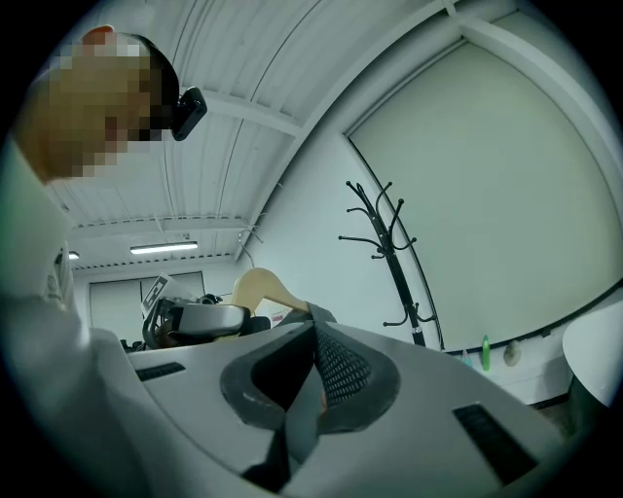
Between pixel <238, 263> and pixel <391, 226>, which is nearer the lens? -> Pixel <391, 226>
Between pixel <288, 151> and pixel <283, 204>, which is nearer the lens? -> Pixel <288, 151>
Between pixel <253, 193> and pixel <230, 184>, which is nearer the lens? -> Pixel <230, 184>
